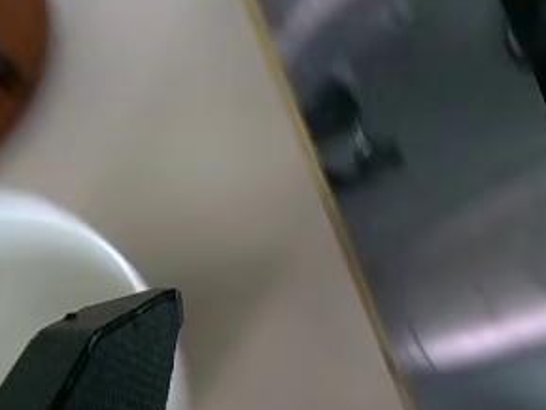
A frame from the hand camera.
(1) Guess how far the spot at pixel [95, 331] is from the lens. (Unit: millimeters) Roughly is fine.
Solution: 78
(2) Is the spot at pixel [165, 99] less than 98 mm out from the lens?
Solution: no
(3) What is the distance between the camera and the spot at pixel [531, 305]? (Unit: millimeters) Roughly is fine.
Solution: 365
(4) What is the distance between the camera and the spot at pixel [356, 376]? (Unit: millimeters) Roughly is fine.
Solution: 219
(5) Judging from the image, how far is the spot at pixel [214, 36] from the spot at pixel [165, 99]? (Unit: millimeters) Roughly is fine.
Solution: 25
